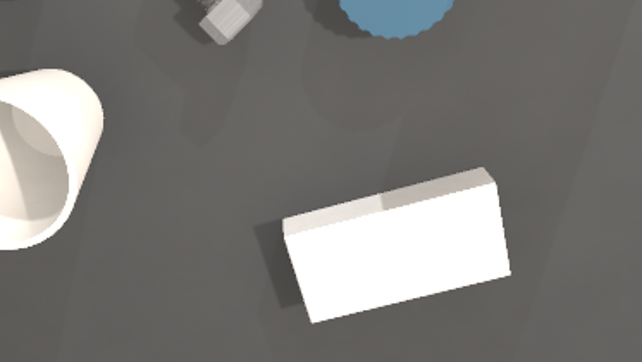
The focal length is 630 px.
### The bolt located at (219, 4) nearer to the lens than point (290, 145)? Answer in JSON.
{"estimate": true}

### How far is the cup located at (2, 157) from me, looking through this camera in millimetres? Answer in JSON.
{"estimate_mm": 298}

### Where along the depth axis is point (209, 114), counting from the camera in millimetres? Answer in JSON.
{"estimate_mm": 323}

